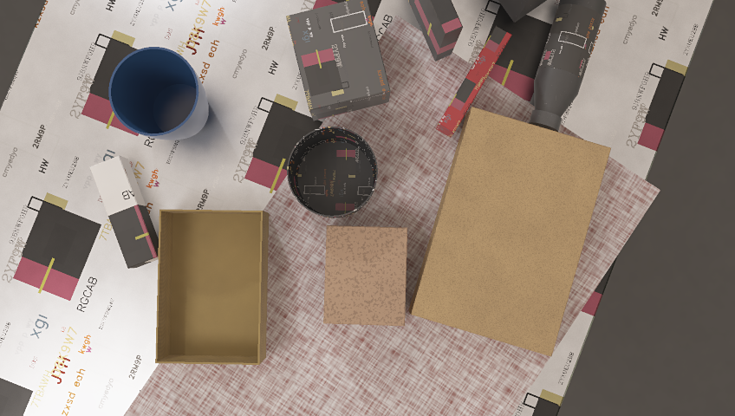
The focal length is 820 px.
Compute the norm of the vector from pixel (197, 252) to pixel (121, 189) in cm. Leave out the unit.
10
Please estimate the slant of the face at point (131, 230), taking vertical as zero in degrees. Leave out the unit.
90
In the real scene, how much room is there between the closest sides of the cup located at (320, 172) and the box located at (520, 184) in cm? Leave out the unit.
7
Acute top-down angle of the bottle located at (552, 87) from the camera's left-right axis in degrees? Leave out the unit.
72
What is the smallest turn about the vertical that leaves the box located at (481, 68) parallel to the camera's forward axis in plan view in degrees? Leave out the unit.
31
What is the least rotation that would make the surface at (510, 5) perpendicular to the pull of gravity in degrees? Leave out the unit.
90
